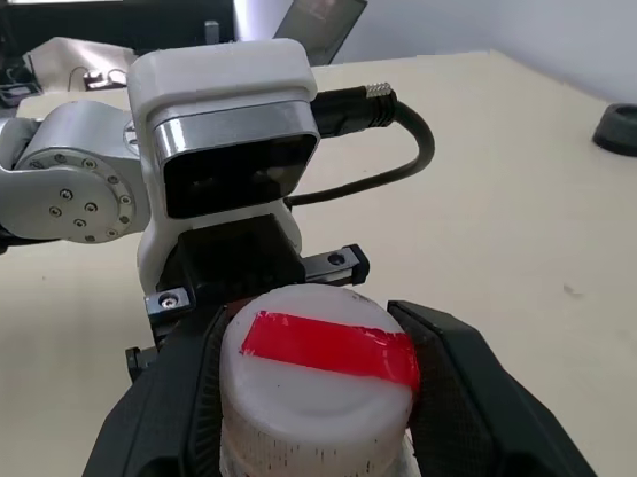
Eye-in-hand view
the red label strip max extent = 3.1 centimetres
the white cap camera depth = 7.3 centimetres
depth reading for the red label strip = 8.4 centimetres
